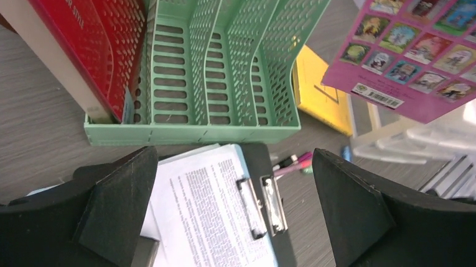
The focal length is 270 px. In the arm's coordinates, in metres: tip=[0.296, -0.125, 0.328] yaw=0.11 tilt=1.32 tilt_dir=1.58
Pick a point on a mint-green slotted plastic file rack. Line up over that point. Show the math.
Mint-green slotted plastic file rack: pixel (233, 17)
Where the gripper would land: (165, 207)
Gap right in the image ~ 0.089 m
Gap up in the image ~ 0.358 m
Image right, in the arm's axes = (cos(yaw), sin(yaw)) = (cos(0.11), sin(0.11)) = (0.994, 0.110)
Image up, in the arm's axes = (-sin(yaw), cos(yaw)) = (-0.110, 0.994)
Move = gap right * image right + gap up * image up = 0.089 * (0.994, 0.110) + 0.358 * (-0.110, 0.994) = (0.049, 0.366) m
Goal = tip + move = (0.296, -0.125) + (0.049, 0.366) = (0.345, 0.241) m
Length of the move = sqrt(0.049**2 + 0.366**2) = 0.369 m
Lined up to begin with (within 0.02 m)? 0.369 >= 0.02, so no
